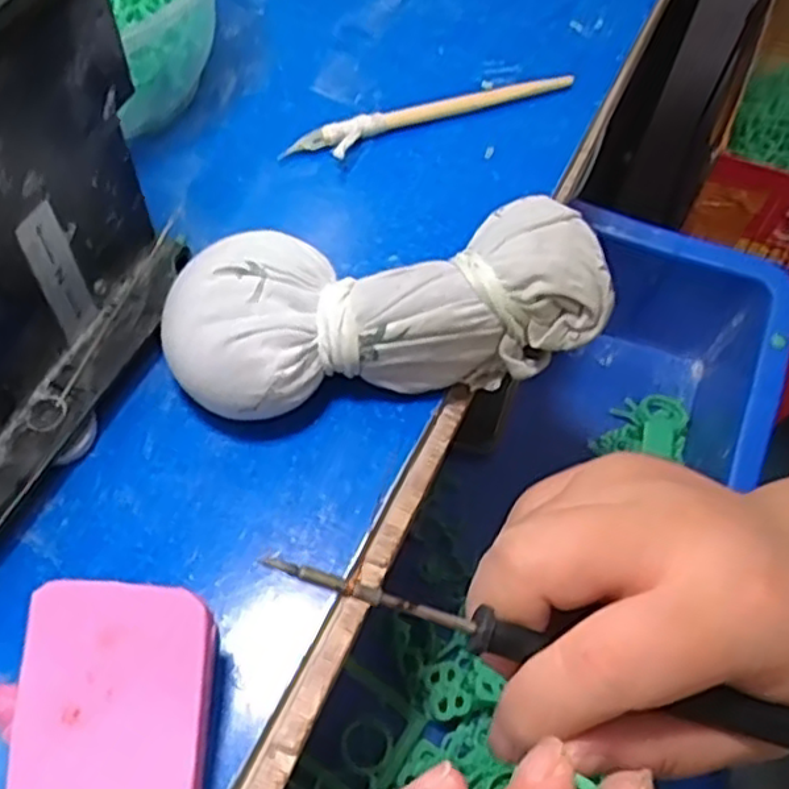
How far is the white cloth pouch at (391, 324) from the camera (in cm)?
25.1
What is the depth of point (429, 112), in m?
0.31
